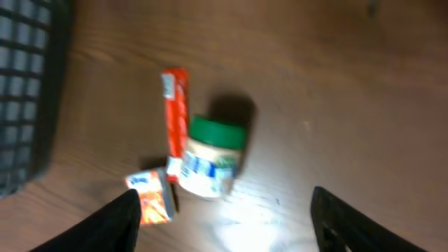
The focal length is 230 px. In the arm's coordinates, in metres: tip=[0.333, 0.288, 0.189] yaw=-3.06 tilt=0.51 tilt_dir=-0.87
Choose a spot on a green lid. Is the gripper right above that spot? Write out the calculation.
Green lid: pixel (217, 134)
Going straight down, the gripper lands at: (272, 150)
Error right in the picture ≈ -0.050 m
Error up in the picture ≈ 0.023 m
Picture right, in the arm's axes = (cos(yaw), sin(yaw)) = (cos(-3.06), sin(-3.06)) = (-0.997, -0.082)
Picture up, in the arm's axes = (-sin(yaw), cos(yaw)) = (0.082, -0.997)
Move = error right · picture right + error up · picture up = -0.050 · (-0.997, -0.082) + 0.023 · (0.082, -0.997) = (0.052, -0.019) m
New position = tip + move = (0.333, 0.288) + (0.052, -0.019) = (0.385, 0.269) m
Length of the move = √(0.052² + (-0.019)²) = 0.055 m
Lined up (within 0.02 m)? 0.055 ≥ 0.02, so no
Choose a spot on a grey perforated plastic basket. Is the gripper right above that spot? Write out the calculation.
Grey perforated plastic basket: pixel (36, 22)
Going straight down, the gripper lands at: (272, 150)
Error right in the picture ≈ -0.319 m
Error up in the picture ≈ 0.175 m
Picture right, in the arm's axes = (cos(yaw), sin(yaw)) = (cos(-3.06), sin(-3.06)) = (-0.997, -0.082)
Picture up, in the arm's axes = (-sin(yaw), cos(yaw)) = (0.082, -0.997)
Move = error right · picture right + error up · picture up = -0.319 · (-0.997, -0.082) + 0.175 · (0.082, -0.997) = (0.332, -0.148) m
New position = tip + move = (0.333, 0.288) + (0.332, -0.148) = (0.665, 0.140) m
Length of the move = √(0.332² + (-0.148)²) = 0.363 m
Lined up (within 0.02 m)? 0.363 ≥ 0.02, so no
